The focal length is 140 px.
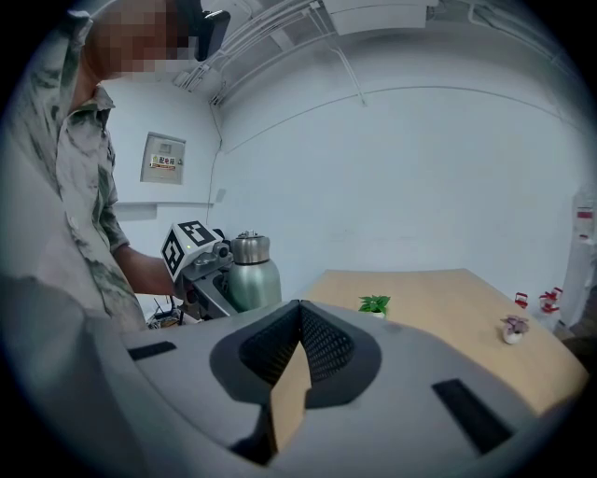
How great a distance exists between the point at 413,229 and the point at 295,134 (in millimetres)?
1400

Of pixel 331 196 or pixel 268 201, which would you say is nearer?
pixel 331 196

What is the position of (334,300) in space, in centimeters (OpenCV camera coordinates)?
(17.9, 33.7, 67.3)

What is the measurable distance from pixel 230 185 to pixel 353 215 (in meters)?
1.61

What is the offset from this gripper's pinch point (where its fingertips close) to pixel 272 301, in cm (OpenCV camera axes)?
(-3.0, 4.0, 7.7)

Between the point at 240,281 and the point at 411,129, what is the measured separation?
1.48 metres

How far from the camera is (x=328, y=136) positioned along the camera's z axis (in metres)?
1.14

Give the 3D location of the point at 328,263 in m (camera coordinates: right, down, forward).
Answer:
(0.257, 0.257, 1.208)

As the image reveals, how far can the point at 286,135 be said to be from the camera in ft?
4.39

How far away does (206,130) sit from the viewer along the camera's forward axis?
162.7 centimetres

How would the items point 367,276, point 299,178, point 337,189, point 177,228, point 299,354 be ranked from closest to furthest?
point 177,228, point 299,354, point 367,276, point 337,189, point 299,178

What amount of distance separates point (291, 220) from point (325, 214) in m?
0.35

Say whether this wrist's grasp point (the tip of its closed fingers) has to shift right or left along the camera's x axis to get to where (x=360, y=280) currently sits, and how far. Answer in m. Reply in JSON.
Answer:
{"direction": "right", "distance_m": 0.411}

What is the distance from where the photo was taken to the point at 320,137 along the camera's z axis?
1.17 metres

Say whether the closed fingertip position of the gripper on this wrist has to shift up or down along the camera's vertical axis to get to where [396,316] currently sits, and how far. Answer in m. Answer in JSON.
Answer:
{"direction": "down", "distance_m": 0.283}

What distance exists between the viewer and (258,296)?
0.17 m

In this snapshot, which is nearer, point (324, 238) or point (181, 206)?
point (324, 238)

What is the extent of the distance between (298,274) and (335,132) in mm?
1400

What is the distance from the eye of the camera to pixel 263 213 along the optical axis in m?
1.53

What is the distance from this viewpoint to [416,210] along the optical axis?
2.808 feet

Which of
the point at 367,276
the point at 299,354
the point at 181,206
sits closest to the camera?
the point at 299,354

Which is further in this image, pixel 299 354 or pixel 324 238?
pixel 324 238

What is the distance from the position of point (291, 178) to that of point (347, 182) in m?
0.55

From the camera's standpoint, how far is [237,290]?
16.9 cm

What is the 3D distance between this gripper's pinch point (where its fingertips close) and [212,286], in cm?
13.4

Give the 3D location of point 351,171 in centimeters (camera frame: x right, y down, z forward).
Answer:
(42.6, -52.1, 107.0)

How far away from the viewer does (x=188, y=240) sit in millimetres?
181
